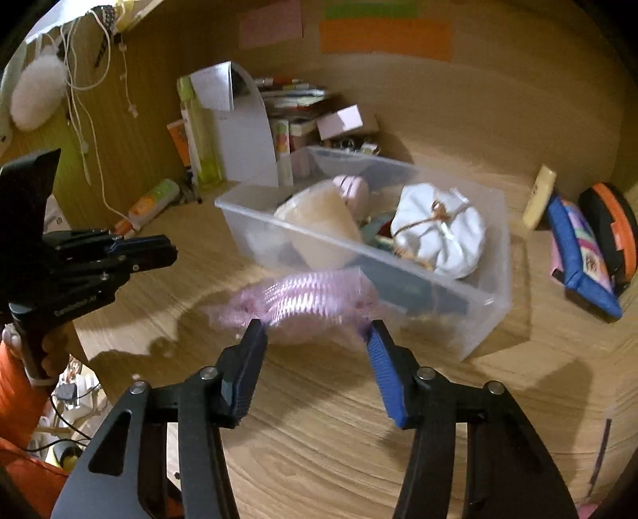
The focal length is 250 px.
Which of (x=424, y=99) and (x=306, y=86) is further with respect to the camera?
(x=306, y=86)

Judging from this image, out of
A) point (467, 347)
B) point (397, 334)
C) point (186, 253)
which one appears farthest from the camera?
point (186, 253)

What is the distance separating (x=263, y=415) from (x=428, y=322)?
0.456 ft

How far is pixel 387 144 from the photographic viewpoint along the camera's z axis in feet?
1.194

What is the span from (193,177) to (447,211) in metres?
0.459

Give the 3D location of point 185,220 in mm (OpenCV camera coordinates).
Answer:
(-204, -71, 346)

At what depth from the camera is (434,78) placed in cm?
24.9

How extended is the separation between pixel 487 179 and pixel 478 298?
11.92 inches

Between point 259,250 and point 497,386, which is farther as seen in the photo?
point 259,250

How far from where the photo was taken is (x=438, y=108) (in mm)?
280

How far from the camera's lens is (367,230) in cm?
26.7

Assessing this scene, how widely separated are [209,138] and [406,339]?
1.393 feet

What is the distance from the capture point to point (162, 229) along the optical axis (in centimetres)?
33.7

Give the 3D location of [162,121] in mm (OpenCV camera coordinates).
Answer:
(-290, -272, 341)

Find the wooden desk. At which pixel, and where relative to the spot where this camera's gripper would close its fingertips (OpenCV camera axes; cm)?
(319,419), offset (0.2, 7.1, 1.9)

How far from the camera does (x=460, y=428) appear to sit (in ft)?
0.414

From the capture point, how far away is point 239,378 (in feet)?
0.238

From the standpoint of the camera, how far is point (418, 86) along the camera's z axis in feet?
0.892
